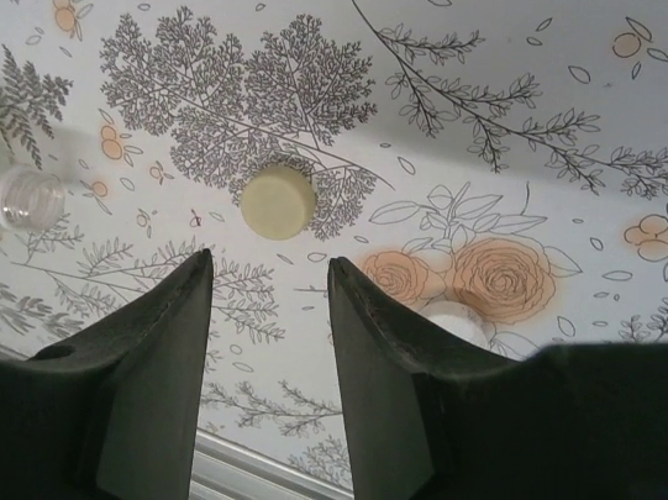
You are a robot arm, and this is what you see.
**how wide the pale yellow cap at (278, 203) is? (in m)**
0.03 metres

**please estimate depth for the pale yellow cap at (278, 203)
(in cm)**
20 centimetres

